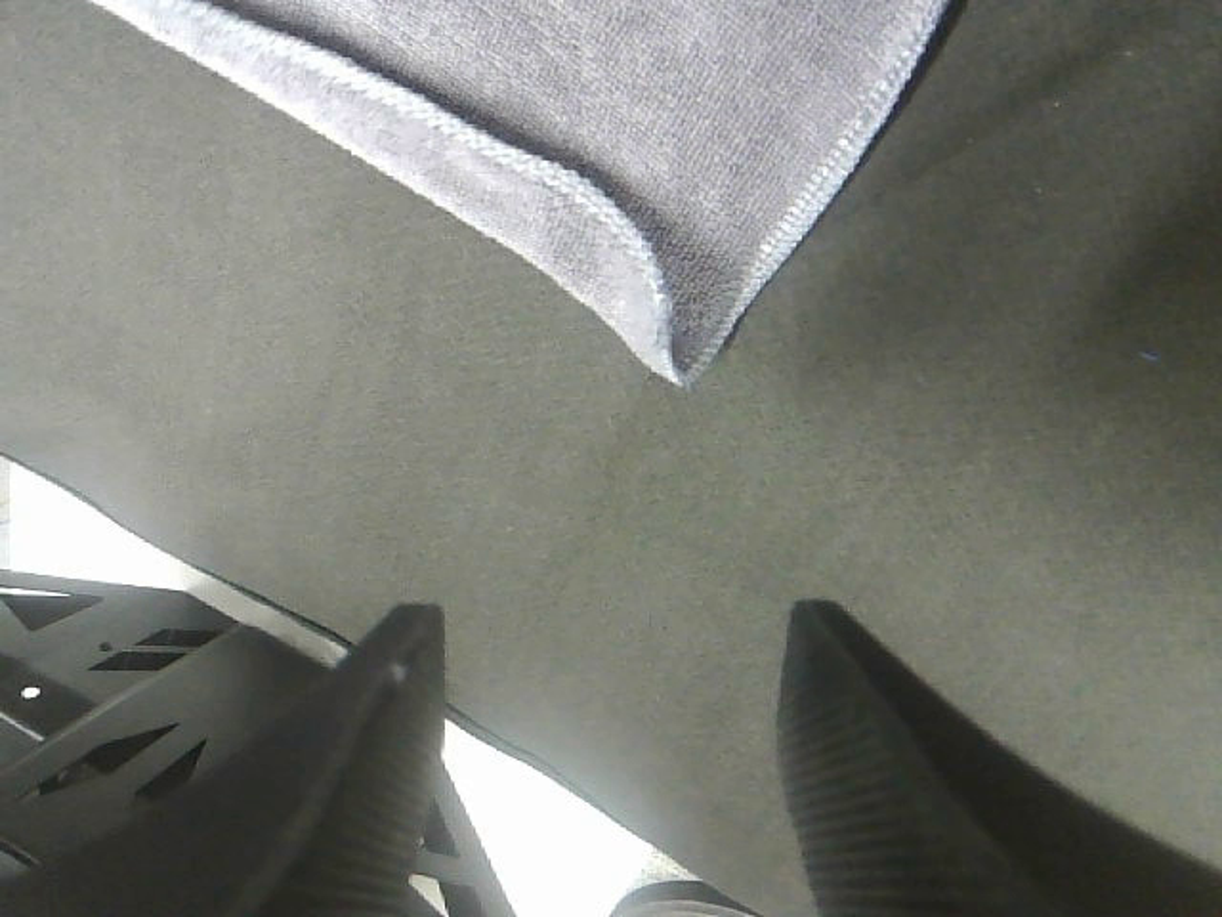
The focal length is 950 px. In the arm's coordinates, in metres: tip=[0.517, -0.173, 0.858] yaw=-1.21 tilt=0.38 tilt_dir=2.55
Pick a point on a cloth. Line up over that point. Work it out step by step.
Cloth: at (652, 148)
Spot straight below the gripper: (754, 318)
Gap right in the picture: about -0.025 m
Gap up in the picture: about 0.033 m
Picture right, in the arm's axes = (cos(yaw), sin(yaw)) = (cos(-1.21), sin(-1.21)) = (0.353, -0.936)
Picture up, in the arm's axes = (-sin(yaw), cos(yaw)) = (0.936, 0.353)
Move = gap right * picture right + gap up * picture up = -0.025 * (0.353, -0.936) + 0.033 * (0.936, 0.353) = (0.022, 0.035) m
Target = tip + move = (0.517, -0.173) + (0.022, 0.035) = (0.539, -0.138) m
Length of the move = sqrt(0.022^2 + 0.035^2) = 0.041 m
Lined up before the move (within 0.02 m)? 0.041 >= 0.02, so no
